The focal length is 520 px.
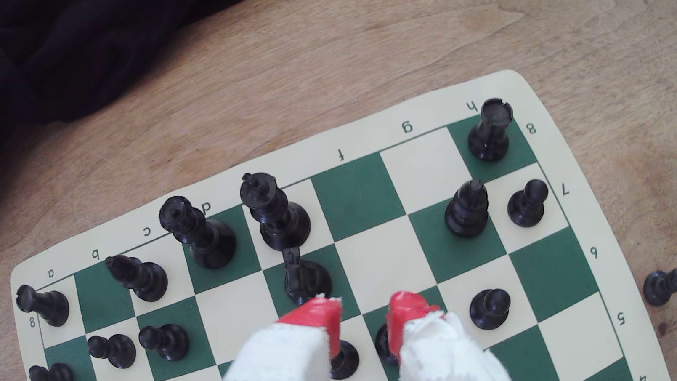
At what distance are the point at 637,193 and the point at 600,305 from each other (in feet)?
0.222

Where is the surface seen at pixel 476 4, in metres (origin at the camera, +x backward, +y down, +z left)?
(-0.301, -0.119, -0.088)

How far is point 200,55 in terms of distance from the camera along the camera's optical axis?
31.2 centimetres

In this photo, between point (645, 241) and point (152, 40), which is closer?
point (645, 241)

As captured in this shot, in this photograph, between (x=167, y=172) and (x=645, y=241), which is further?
(x=167, y=172)

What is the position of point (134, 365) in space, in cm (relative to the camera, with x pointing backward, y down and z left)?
(-24.0, 9.1, 10.7)

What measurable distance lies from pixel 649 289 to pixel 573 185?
0.234 feet

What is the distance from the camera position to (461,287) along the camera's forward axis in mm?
236

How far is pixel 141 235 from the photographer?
0.878 feet

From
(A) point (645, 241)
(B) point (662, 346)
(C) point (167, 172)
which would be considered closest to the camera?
(B) point (662, 346)

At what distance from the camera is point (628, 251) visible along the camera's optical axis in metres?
0.230

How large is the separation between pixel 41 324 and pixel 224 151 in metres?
0.157

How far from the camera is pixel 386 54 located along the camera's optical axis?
0.962ft

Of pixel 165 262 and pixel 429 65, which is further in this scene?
pixel 429 65

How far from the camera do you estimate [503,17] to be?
29.5 cm

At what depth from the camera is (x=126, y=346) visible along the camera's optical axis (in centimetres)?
23.8

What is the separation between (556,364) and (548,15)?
8.41 inches

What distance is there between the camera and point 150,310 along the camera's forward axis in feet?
0.822

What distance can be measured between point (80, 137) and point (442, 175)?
228 millimetres

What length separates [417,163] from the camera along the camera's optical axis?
0.262m

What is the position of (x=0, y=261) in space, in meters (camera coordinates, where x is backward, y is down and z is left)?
(-0.277, 0.046, 0.231)

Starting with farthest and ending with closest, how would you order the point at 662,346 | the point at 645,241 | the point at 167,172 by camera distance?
the point at 167,172, the point at 645,241, the point at 662,346

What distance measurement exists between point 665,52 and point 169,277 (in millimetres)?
342
